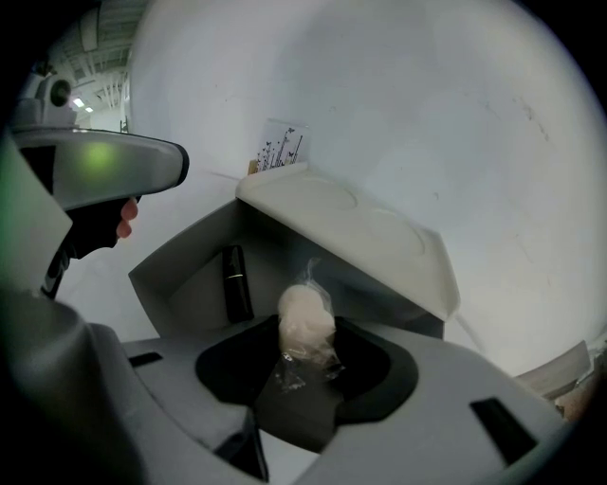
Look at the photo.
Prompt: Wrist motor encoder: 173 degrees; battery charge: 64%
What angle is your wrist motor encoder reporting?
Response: 173 degrees

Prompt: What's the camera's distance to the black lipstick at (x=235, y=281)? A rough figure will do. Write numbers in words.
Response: Twelve centimetres.

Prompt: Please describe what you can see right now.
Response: I see an open box on a pale surface, with a slim black tube inside it. My gripper is in front of the box, with a pale item in clear plastic between its dark fingers. A card with a dark plant-like design lies behind the box, and part of another device with a green glow is at the left.

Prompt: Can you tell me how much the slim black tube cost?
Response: No, I can't tell its price from this photo.

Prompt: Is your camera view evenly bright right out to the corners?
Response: No, the corners of the view are dark.

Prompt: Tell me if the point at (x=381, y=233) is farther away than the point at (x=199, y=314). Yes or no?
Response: Yes.

